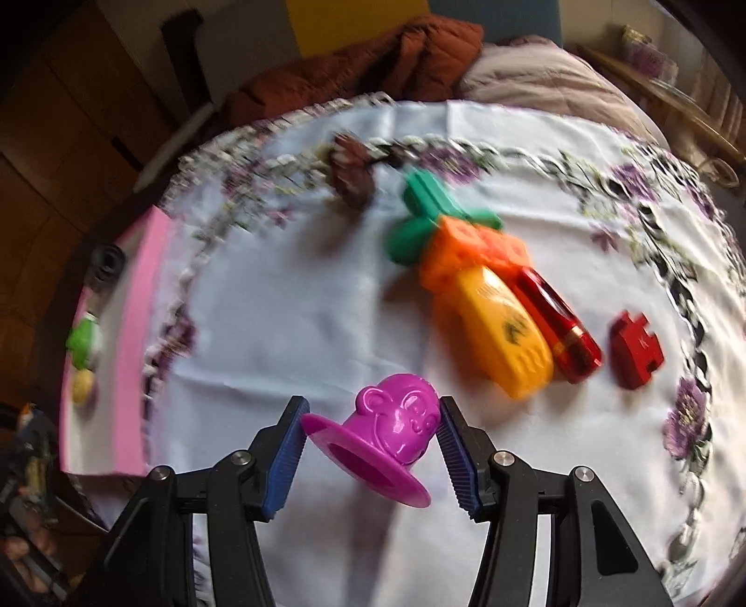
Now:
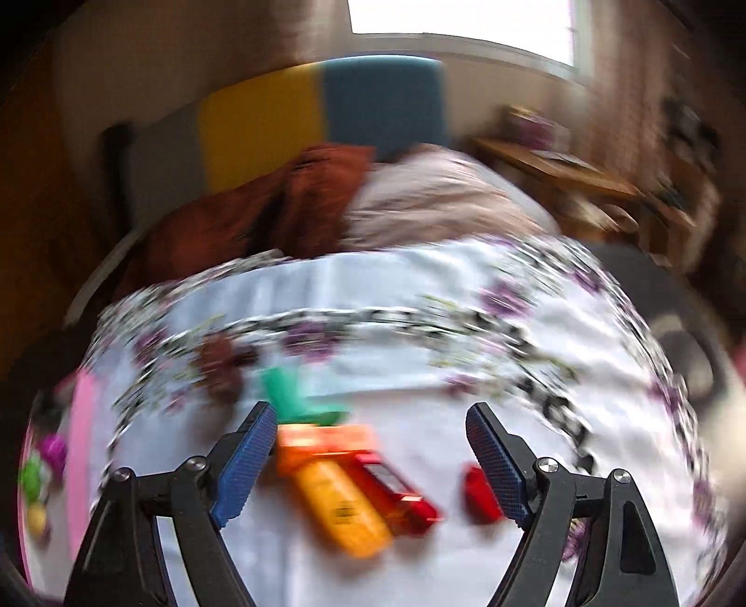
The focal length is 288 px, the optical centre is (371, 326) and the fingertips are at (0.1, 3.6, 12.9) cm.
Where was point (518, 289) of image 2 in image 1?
[645, 177]
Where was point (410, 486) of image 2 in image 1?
[576, 320]
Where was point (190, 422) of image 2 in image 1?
[299, 236]
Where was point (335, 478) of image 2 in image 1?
[500, 290]
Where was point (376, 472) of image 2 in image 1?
[545, 295]
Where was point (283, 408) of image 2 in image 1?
[441, 202]
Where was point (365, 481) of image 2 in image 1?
[531, 303]
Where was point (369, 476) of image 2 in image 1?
[537, 296]
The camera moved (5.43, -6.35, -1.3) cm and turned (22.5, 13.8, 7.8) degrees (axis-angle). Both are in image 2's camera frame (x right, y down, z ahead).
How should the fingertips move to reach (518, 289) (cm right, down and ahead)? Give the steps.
Same point in image 1: (645, 177)
Lens distortion: too large to triangulate
Depth by eye ≈ 29.6 cm
Right of the camera ≈ 16.8 cm
Down from the camera ≈ -4.3 cm
From the fingertips = (right, down, depth) − fingertips = (16.8, -4.3, 29.6) − (0.1, 3.6, 12.9) = (16.7, -7.9, 16.7) cm
Would the fingertips close on that exact spot? no
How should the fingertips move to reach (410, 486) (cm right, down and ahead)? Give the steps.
Same point in image 1: (576, 320)
Lens distortion: too large to triangulate
Depth by eye ≈ 15.7 cm
Right of the camera ≈ 2.5 cm
Down from the camera ≈ 9.9 cm
From the fingertips = (right, down, depth) − fingertips = (2.5, 9.9, 15.7) − (0.1, 3.6, 12.9) = (2.4, 6.3, 2.8) cm
Would the fingertips close on that exact spot? no
